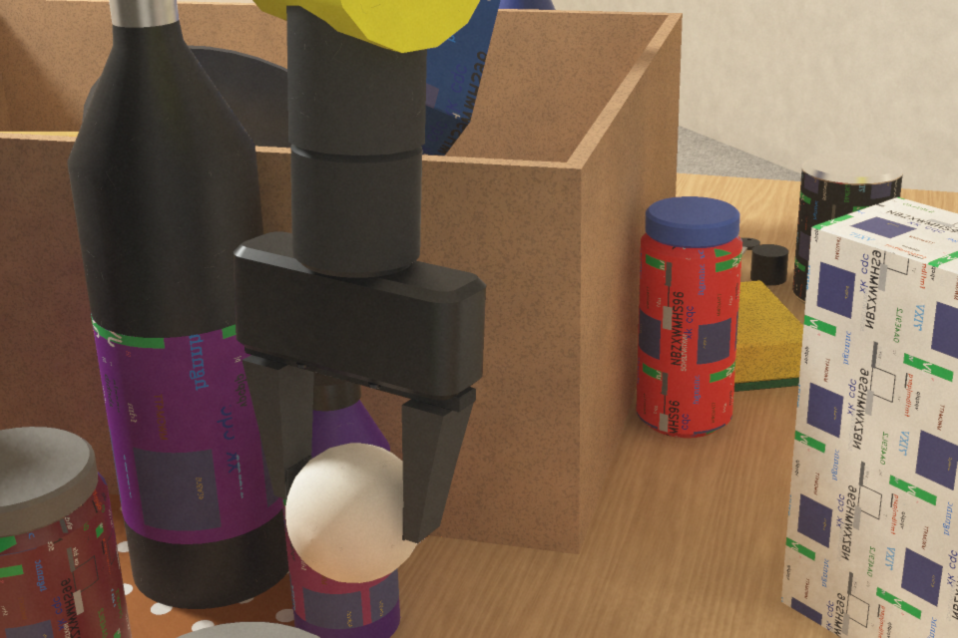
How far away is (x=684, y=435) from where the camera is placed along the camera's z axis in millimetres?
826

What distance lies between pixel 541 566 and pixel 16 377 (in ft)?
1.077

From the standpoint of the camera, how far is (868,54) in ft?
12.309

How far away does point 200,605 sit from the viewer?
2.220ft

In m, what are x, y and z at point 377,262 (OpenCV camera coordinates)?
(-0.037, -0.020, 0.474)

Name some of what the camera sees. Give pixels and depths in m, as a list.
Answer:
- cap (769, 264): 1.052 m
- bottle (175, 315): 0.611 m

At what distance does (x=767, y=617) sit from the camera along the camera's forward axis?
0.659 metres

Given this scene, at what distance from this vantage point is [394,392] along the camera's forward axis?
49.8cm

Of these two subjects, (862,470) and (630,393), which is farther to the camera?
(630,393)

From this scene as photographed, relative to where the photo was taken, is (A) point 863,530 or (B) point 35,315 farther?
(B) point 35,315

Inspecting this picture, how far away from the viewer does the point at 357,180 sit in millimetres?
461

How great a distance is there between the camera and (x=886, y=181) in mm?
961

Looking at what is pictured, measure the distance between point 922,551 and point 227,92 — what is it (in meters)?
0.526

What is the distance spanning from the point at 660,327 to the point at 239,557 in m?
0.294

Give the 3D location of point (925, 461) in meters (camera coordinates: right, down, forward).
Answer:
(0.196, 0.062, 0.571)

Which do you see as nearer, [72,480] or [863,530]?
[72,480]

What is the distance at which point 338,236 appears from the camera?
1.538 ft

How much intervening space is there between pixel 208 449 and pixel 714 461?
1.059 ft
